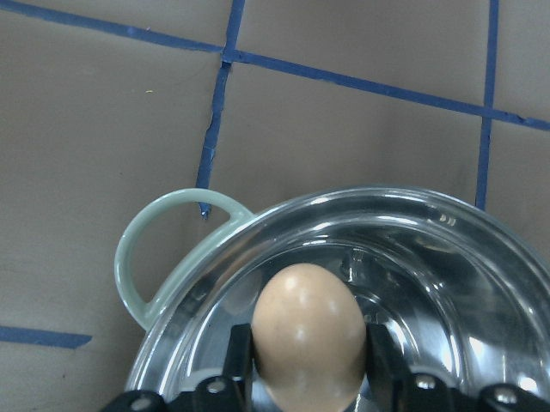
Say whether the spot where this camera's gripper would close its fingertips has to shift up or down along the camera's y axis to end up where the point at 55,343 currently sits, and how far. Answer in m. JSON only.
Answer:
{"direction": "down", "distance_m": 0.038}

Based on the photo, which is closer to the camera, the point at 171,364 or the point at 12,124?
the point at 171,364

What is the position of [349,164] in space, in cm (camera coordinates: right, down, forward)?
(5.9, -3.4, 33.2)

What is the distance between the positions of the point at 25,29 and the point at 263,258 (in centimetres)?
26.7

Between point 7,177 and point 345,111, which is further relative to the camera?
point 345,111

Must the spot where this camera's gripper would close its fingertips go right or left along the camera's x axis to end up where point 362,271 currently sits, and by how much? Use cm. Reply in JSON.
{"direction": "right", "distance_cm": 3.8}

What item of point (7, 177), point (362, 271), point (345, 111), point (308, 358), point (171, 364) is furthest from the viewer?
point (345, 111)

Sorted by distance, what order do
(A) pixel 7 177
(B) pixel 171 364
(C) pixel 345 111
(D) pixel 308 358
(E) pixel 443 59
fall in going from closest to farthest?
(D) pixel 308 358, (B) pixel 171 364, (A) pixel 7 177, (C) pixel 345 111, (E) pixel 443 59

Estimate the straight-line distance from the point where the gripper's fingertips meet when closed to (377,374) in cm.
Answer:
3.2

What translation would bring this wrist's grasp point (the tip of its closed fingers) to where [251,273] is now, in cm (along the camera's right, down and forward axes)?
(-2.6, -2.4, 4.2)

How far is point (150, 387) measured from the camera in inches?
6.39

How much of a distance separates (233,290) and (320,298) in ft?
0.22

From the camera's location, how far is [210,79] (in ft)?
1.06

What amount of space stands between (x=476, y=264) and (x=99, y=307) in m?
0.25

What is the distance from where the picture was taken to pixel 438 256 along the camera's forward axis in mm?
225

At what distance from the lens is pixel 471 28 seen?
37.1 centimetres

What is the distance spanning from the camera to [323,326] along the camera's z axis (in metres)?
0.14

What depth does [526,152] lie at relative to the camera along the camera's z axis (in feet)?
1.19

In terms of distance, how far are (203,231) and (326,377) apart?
0.19 m

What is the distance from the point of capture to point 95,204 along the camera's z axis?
29.3cm

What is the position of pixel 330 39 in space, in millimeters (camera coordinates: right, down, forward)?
(45, -145, 345)

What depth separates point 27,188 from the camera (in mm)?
287

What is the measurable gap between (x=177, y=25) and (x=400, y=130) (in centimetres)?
20.6

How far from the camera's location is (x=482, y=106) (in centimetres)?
36.2

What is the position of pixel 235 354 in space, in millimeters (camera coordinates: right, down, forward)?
(-15, 50, 134)

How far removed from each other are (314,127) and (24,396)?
288 mm

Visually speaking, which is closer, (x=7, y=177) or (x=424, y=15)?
(x=7, y=177)
